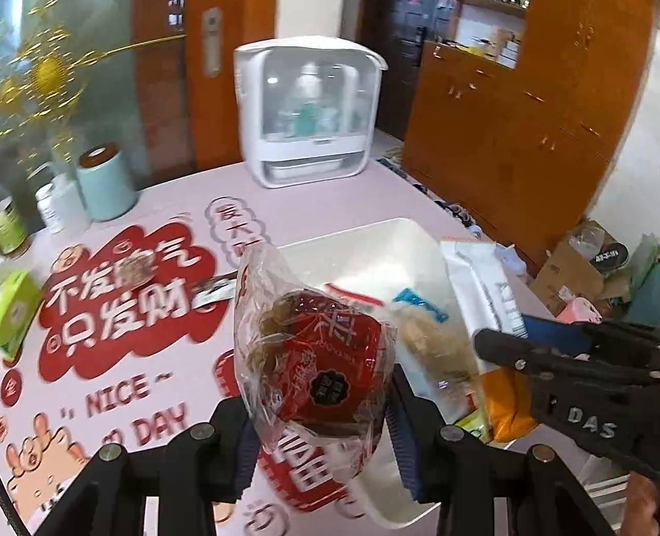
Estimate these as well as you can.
**which one is more distant pixel column 229, row 168 or pixel column 540, row 64
1) pixel column 229, row 168
2) pixel column 540, row 64**
2) pixel column 540, row 64

**Could you estimate how much farther pixel column 156, row 58 is from the camera than pixel column 172, row 453?
1) 41.4 centimetres
2) 80.4 centimetres**
1) 41.4 centimetres

**So how far away from us is pixel column 484, row 189 in this picture?
1) 179.2 centimetres
2) 375.4 centimetres
3) 40.8 centimetres
4) 85.5 centimetres**
1) 179.2 centimetres

**What depth would a depth sensor at the camera report for pixel column 402, row 35?
1) 111.7 centimetres
2) 230.5 centimetres**
2) 230.5 centimetres

**Pixel column 309, row 140: less than 37 centimetres from camera?
1) No
2) Yes**
1) No

**Distance between pixel column 309, row 140 and pixel column 540, row 64 please
1) 155.6 centimetres
2) 36.5 centimetres
3) 321.2 centimetres
4) 75.4 centimetres**
1) 155.6 centimetres

**Pixel column 484, row 189 from pixel column 229, row 168, distance?
1) 166.1 centimetres
2) 409.5 centimetres
3) 260.8 centimetres
4) 642.9 centimetres**
1) 166.1 centimetres

